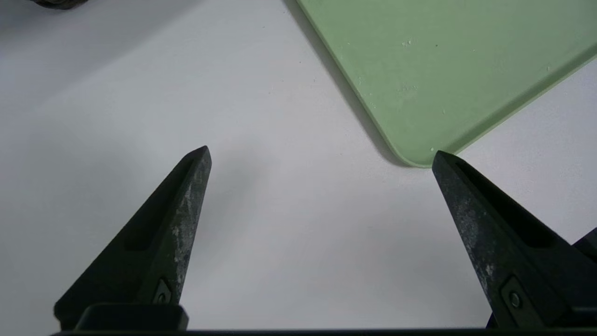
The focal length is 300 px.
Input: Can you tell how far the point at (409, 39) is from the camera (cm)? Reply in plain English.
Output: The point at (409, 39) appears at a camera distance of 26.1 cm.
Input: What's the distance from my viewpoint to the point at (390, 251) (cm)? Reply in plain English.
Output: Looking through the camera, the point at (390, 251) is about 26.5 cm away.
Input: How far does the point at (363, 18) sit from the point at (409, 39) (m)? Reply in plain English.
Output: The point at (409, 39) and the point at (363, 18) are 0.045 m apart.
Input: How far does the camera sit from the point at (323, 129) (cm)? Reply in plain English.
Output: Looking through the camera, the point at (323, 129) is about 25.9 cm away.
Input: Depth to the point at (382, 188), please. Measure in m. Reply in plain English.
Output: The distance between the lens and the point at (382, 188) is 0.264 m.
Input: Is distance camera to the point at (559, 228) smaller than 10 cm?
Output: No.
